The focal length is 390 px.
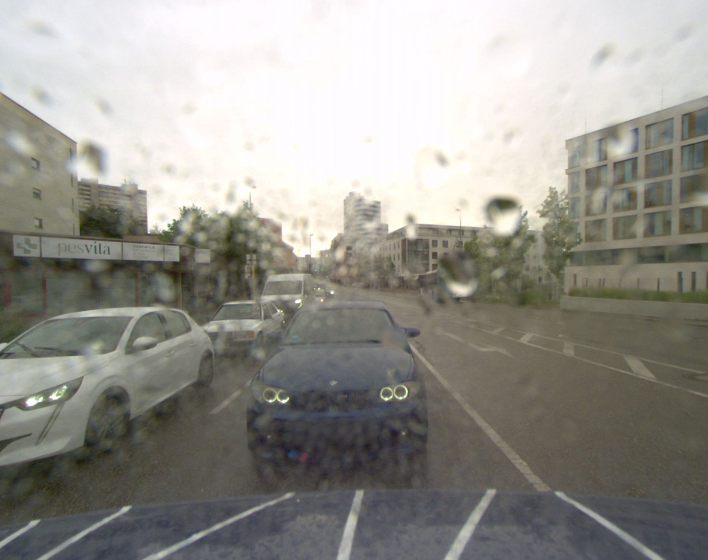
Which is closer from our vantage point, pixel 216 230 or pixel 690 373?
pixel 690 373

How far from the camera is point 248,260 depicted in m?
41.1

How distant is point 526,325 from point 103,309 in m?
19.1

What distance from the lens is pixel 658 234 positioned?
42.7 meters

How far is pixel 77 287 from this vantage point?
1775 centimetres

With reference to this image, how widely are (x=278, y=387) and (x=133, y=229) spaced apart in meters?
77.0

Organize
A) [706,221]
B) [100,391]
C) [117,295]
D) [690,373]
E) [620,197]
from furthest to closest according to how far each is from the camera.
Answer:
1. [620,197]
2. [706,221]
3. [117,295]
4. [690,373]
5. [100,391]

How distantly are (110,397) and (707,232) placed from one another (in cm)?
5215

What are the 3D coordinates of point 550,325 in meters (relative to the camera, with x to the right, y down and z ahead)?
(7.80, 1.82, 15.22)

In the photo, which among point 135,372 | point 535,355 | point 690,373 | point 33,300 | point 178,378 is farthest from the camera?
point 33,300

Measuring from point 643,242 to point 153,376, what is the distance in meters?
52.8

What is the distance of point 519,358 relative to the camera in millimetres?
8708

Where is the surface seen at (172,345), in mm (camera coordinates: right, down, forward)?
(-2612, 946, 5638)

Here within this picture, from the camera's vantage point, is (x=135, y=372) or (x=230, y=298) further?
(x=230, y=298)

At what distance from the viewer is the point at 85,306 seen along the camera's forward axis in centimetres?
1800

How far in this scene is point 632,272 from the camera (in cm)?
4462

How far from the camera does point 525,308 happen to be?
24659 millimetres

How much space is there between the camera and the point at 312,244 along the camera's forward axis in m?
65.5

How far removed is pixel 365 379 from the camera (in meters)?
3.65

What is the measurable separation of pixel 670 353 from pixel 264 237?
43.4 meters

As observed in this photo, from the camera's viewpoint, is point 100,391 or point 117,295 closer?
point 100,391

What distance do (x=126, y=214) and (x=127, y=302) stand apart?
64260 millimetres

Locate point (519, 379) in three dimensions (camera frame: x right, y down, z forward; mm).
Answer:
(2975, 1794, 6869)
